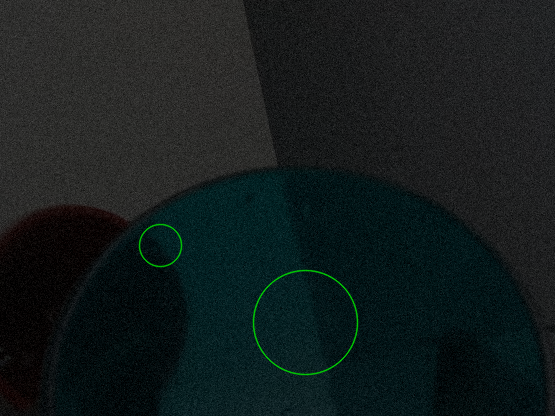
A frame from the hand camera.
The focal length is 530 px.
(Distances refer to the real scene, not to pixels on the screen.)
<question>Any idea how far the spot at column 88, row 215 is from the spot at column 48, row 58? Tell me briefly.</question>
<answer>Straight line: 0.125 metres.</answer>
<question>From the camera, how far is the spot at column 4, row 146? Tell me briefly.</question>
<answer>0.268 metres or so.</answer>
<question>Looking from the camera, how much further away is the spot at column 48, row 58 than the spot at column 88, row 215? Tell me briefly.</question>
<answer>Depth difference is 0.077 metres.</answer>
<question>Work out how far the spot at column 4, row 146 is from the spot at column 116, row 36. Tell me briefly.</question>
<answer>Around 0.102 metres.</answer>
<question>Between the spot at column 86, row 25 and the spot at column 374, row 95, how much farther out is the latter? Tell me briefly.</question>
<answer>Approximately 0.155 metres.</answer>
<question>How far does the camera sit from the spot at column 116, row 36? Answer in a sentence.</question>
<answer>The camera is 0.326 metres from the spot at column 116, row 36.</answer>
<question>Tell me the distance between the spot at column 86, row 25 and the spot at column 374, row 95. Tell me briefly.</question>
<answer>About 0.252 metres, straight-line.</answer>
